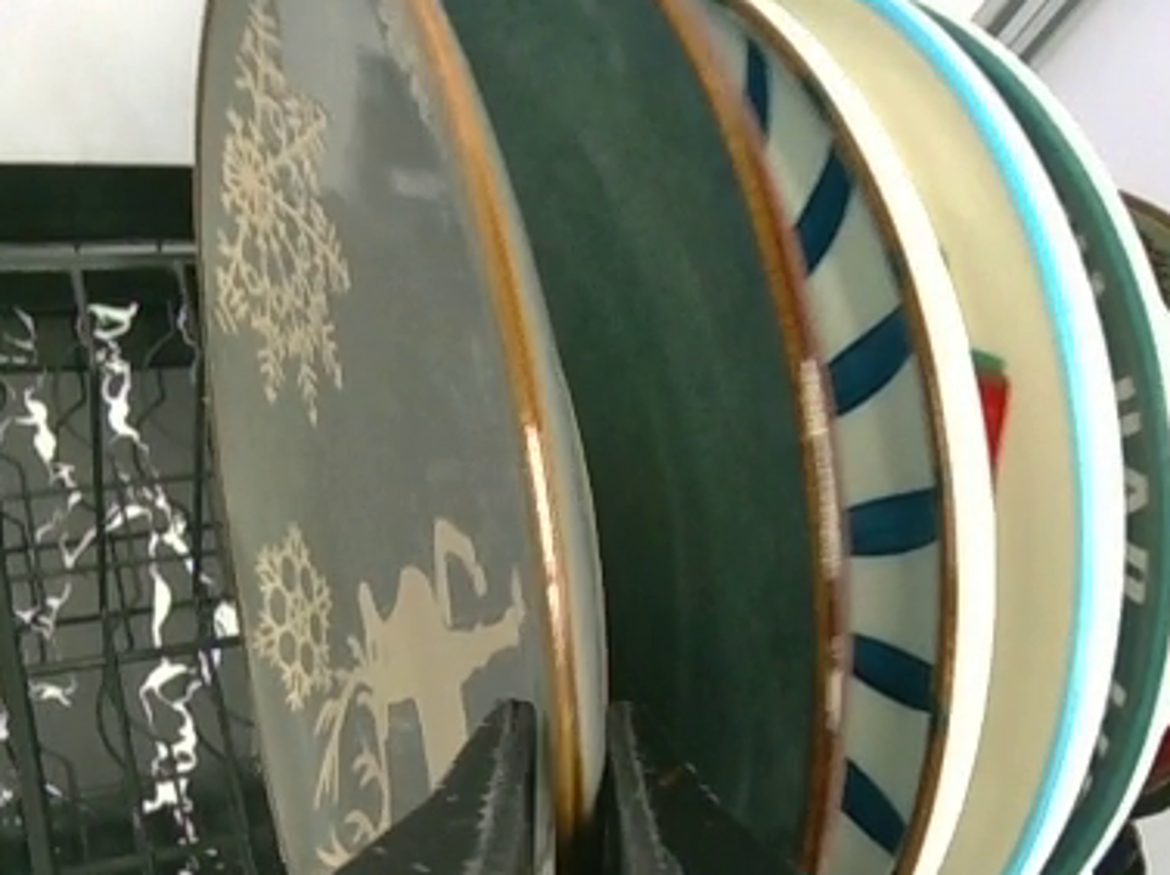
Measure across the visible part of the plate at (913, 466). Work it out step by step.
Physical size ≈ 11.4 cm
Edge pixels: (810, 36), (935, 867)
Size in pixels = √((935 - 810)² + (867 - 36)²) = 840 px
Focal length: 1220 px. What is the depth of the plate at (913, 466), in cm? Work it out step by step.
Depth = focal length × physical size / size in pixels = 1220 × 11.4 / 840 = 16.6 cm
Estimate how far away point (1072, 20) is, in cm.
56.2
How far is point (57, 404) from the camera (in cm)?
52.8
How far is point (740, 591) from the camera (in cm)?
13.9
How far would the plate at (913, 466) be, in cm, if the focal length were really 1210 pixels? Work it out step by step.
Depth = focal length × physical size / size in pixels = 1210 × 11.4 / 840 = 16.4 cm
